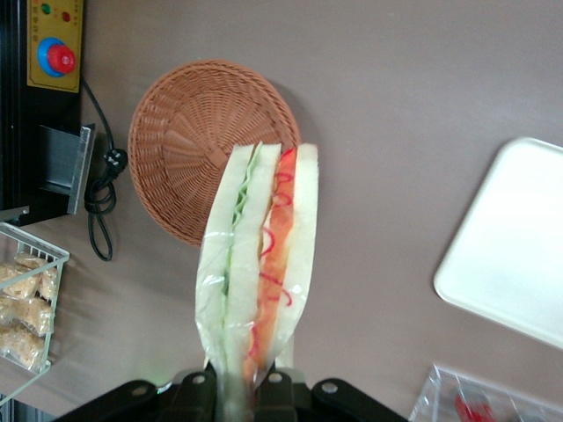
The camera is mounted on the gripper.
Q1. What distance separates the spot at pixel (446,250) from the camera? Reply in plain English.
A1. The spot at pixel (446,250) has a depth from the camera of 524 millimeters.

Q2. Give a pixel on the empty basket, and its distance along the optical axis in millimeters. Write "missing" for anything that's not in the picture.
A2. (188,145), 571 millimeters

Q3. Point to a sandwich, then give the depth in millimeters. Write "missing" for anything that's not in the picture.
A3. (259,264), 144 millimeters

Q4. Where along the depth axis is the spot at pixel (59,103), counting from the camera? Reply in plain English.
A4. From the viewpoint of this photo, the spot at pixel (59,103) is 568 millimeters away.

